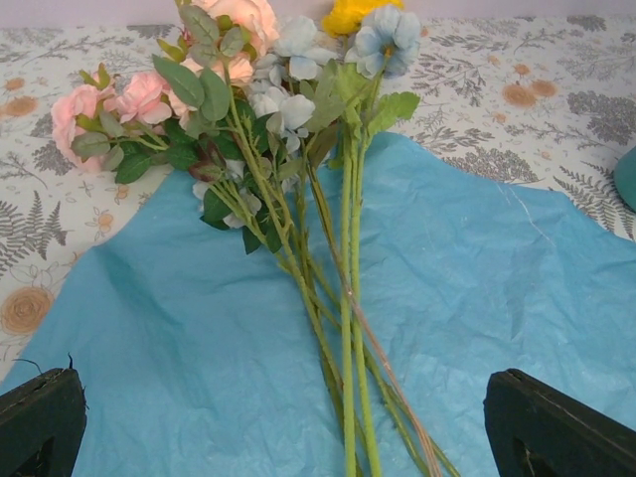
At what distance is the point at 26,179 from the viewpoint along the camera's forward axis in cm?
38.2

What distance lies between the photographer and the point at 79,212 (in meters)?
0.37

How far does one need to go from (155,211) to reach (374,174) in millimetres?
215

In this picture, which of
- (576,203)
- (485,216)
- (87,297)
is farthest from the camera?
(576,203)

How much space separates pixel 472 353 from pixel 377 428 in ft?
0.33

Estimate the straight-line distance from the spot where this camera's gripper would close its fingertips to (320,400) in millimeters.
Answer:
241

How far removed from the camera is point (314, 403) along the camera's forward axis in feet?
1.04

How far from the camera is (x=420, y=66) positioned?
1.797 ft

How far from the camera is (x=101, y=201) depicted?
38.1cm

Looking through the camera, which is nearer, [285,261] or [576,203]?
[285,261]

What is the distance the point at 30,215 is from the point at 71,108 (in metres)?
0.10

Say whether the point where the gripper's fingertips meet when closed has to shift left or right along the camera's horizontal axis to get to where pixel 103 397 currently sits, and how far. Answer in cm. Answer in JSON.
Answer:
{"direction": "left", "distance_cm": 14.6}

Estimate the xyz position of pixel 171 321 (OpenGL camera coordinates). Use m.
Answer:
(-0.117, -0.066, -0.334)

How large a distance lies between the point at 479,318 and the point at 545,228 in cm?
12.9

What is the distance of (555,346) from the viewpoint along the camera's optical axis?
1.222 ft

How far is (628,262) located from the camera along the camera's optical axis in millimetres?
428

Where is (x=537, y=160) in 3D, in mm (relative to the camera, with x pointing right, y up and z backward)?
(235, 84, -486)

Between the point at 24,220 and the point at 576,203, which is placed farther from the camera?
the point at 576,203

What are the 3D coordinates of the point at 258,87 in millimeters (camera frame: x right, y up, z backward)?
(-55, 137, -389)

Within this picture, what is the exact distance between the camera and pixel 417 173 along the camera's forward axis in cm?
44.8

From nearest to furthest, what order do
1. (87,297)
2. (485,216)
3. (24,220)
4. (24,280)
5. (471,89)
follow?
(87,297), (24,280), (24,220), (485,216), (471,89)

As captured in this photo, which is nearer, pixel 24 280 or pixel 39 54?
pixel 24 280

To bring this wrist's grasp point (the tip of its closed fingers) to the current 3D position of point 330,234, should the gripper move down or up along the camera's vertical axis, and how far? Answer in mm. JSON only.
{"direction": "up", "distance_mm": 38}

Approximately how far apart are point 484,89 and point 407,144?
0.511ft

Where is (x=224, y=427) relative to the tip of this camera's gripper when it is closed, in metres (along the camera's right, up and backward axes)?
(-0.060, -0.100, -0.205)

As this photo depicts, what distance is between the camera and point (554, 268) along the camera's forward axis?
0.41 metres

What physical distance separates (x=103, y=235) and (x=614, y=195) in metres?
0.51
